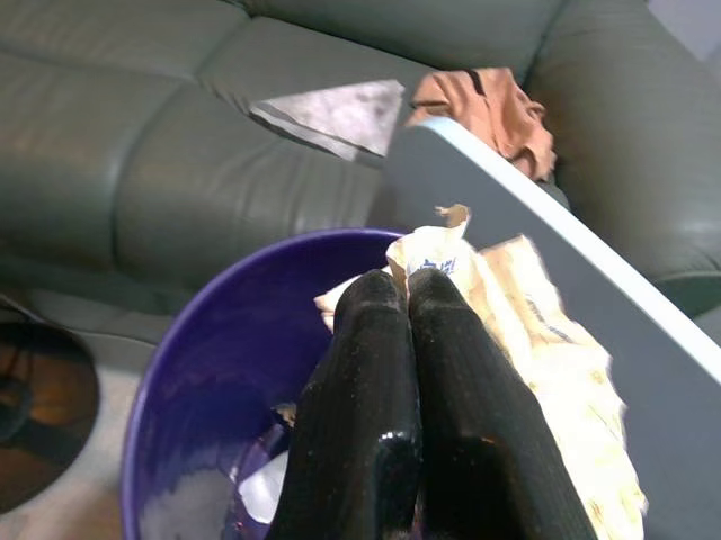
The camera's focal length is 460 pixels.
Query: Does the camera see point (x=466, y=322) from a shorter distance than the crumpled yellowish wrapper located at (x=540, y=350)?
A) Yes
B) No
Result: A) Yes
Query: Does the camera see point (x=437, y=360) from a shorter distance than point (x=607, y=197)?
A) No
B) Yes
Result: B) Yes
Query: Does the camera see point (x=192, y=351) from a shorter distance than point (x=708, y=300)?
A) No
B) Yes
Result: B) Yes
Query: Does the camera see point (x=708, y=185) from a shorter distance than point (x=373, y=281)?
A) No
B) Yes
Result: A) No
Query: What's the spatial distance between the crumpled yellowish wrapper located at (x=540, y=350) and point (x=708, y=300)?
A) 154.4 centimetres
B) 31.2 centimetres
C) 90.6 centimetres
D) 53.2 centimetres
Result: D) 53.2 centimetres
Query: Point (x=437, y=360) is how far from point (x=708, y=185)?
A) 59.1 centimetres
B) 122.2 centimetres
Result: A) 59.1 centimetres
